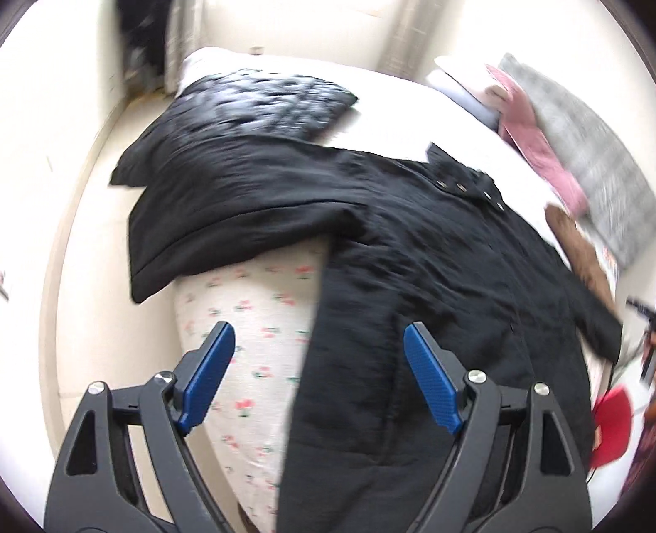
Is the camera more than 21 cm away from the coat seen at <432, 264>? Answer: yes
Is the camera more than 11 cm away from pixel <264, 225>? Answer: yes
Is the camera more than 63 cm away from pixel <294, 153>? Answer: no
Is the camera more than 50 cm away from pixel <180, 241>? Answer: no
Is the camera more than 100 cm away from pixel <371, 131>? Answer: no
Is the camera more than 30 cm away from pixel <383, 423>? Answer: no
